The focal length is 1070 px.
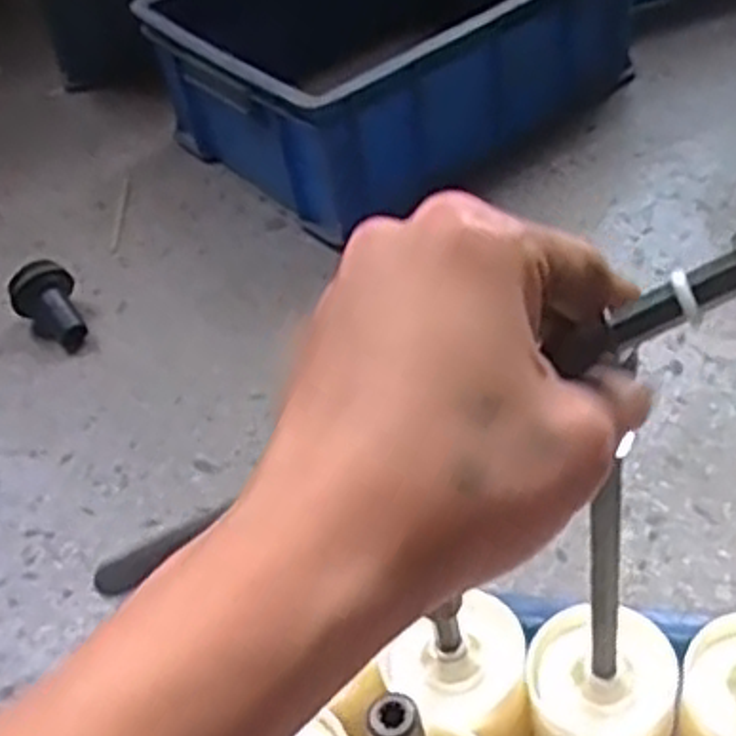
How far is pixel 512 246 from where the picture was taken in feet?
0.794

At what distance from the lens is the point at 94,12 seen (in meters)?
1.170

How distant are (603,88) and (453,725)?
0.769m

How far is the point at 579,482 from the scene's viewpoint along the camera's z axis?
0.235 metres

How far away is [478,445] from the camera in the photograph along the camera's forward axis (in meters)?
0.222

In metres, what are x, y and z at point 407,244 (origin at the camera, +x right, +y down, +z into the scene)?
(0.009, -0.029, 0.246)

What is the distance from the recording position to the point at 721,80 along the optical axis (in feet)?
3.423

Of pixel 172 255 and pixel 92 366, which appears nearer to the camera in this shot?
pixel 92 366

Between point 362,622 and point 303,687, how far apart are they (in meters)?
0.016

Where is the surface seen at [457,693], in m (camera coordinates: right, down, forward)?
(0.037, 0.133, 0.438)

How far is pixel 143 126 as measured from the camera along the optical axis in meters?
1.143

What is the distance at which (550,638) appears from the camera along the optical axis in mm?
444

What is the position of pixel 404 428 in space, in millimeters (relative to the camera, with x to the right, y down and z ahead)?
(8, 13, 221)

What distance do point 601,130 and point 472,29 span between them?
188 millimetres

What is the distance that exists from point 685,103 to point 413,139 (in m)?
0.303

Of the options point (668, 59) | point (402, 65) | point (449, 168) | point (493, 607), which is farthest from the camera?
point (668, 59)

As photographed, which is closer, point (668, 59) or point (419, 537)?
point (419, 537)

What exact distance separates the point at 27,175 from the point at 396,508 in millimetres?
1012

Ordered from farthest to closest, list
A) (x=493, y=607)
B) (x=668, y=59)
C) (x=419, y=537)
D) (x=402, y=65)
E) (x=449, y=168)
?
(x=668, y=59)
(x=449, y=168)
(x=402, y=65)
(x=493, y=607)
(x=419, y=537)

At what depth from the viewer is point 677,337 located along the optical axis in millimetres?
798

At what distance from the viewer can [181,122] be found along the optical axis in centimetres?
107.8
